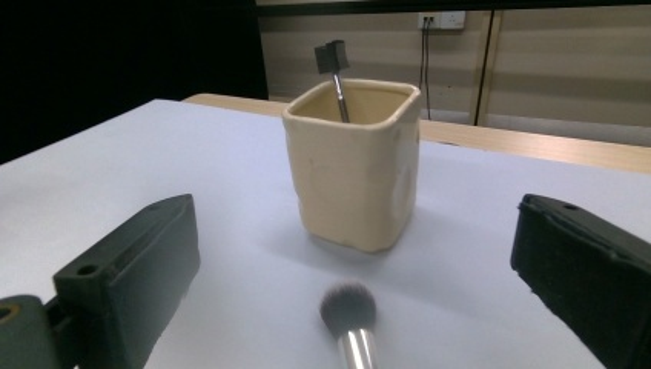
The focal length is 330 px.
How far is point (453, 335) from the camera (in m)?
0.197
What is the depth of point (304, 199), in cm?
25.2
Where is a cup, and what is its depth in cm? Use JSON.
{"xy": [353, 165], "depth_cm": 21.0}
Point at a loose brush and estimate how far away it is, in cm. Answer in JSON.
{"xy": [349, 319], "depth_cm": 19.2}
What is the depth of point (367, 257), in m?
0.255
